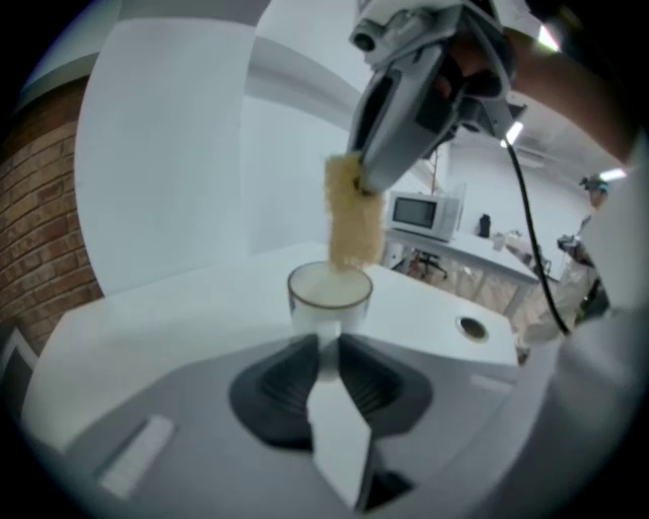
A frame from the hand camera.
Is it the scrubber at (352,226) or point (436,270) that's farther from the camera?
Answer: point (436,270)
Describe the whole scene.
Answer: A gray gripper holds a yellowish, fuzzy-looking item above a clear cup on a white table. A curved white partition and a brick wall are on the left. In the background on the right, there is a microwave on another table and a person in a bright room.
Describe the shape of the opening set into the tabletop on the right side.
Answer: It is round.
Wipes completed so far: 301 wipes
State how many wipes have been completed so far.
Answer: So far, 301 wipes have been completed.
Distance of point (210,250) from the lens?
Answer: 34.7 cm
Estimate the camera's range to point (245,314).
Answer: 20.8 cm
